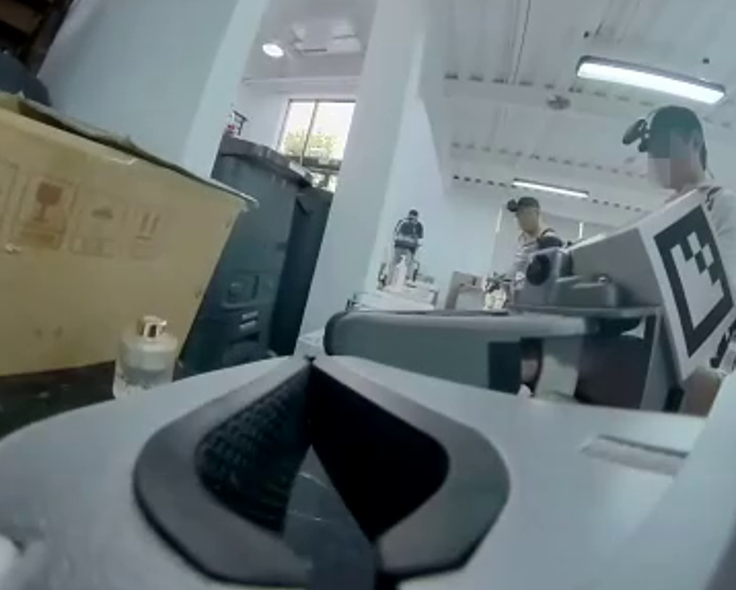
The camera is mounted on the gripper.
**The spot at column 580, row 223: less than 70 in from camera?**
no

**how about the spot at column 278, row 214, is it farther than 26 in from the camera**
yes

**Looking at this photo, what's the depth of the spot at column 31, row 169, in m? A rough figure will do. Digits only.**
0.16

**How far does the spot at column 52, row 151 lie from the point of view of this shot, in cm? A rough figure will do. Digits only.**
17

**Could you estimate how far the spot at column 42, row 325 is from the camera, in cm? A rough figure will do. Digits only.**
23

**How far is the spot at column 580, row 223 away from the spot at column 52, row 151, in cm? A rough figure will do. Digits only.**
564

